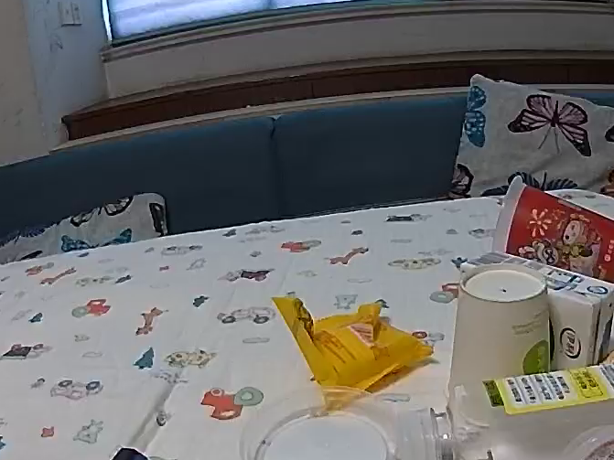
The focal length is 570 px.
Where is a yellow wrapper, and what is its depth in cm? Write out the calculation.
Position in the image: (353, 350)
Endpoints: (296, 342), (432, 351)
Size in the image = sqrt((432 - 296)**2 + (351 - 342)**2) = 136 px
Actual size ~ 9.6 cm
Distance = focal length * actual size / size in the image = 570 * 9.6 / 136 = 40.2 cm
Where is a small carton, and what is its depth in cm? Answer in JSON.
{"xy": [582, 323], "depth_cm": 34.0}
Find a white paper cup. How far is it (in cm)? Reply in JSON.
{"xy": [500, 323], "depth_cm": 31.3}
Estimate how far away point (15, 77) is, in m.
1.380
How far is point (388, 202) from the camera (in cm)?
143.7
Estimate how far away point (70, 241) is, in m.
1.280
